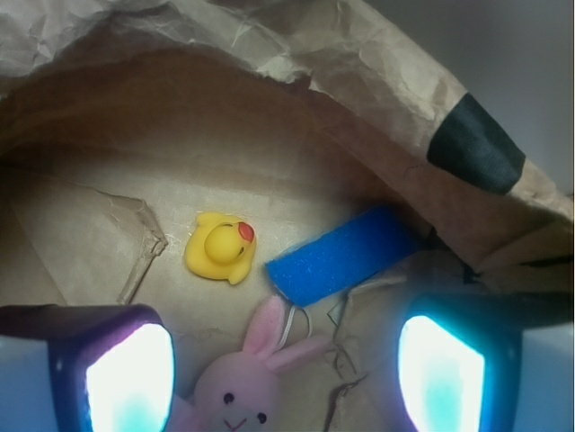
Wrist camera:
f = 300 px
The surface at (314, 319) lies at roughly 5.8 in from the camera.
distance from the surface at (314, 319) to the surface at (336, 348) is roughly 0.7 in
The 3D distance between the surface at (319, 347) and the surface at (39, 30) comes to 6.1 in.
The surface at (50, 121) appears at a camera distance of 4.6 in.
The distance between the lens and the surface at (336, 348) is 5.8 in.
